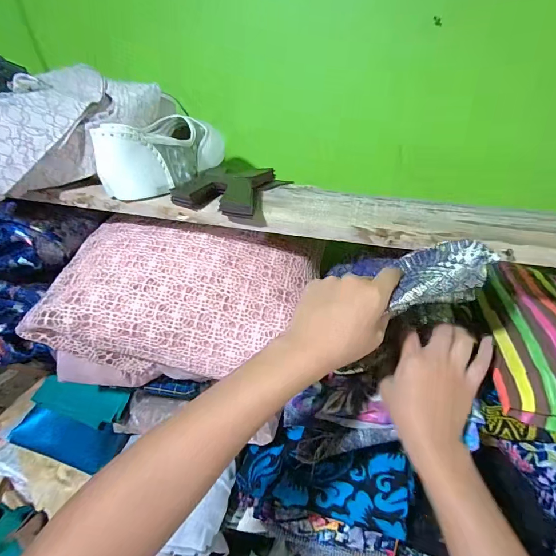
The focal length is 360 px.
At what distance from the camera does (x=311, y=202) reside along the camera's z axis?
1.450 feet

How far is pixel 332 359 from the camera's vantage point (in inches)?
10.94

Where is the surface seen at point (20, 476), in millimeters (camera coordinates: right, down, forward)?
(-394, 304, 553)

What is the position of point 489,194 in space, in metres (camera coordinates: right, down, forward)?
(0.435, -0.171, 0.737)

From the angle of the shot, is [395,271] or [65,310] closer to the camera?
[395,271]

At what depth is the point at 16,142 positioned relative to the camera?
37.6 cm

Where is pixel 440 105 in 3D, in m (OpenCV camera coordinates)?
(0.342, -0.365, 0.758)

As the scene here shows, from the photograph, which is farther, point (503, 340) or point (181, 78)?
point (181, 78)

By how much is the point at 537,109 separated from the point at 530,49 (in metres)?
0.108

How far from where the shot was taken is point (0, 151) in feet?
1.209

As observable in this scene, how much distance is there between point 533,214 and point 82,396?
0.662 m

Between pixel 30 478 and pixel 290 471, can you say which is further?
pixel 30 478

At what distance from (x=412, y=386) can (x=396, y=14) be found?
75.9 cm

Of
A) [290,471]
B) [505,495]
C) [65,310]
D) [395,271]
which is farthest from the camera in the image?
[505,495]

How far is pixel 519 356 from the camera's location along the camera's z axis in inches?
14.75

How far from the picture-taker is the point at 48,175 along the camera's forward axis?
1.350 ft

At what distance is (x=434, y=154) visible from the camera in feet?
2.561

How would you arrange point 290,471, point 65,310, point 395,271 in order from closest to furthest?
point 395,271
point 65,310
point 290,471

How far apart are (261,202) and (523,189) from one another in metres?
0.567

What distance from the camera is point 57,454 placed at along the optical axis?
520mm

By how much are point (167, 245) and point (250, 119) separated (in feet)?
1.451

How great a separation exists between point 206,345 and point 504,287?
0.381 meters

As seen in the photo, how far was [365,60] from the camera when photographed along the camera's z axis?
30.02 inches
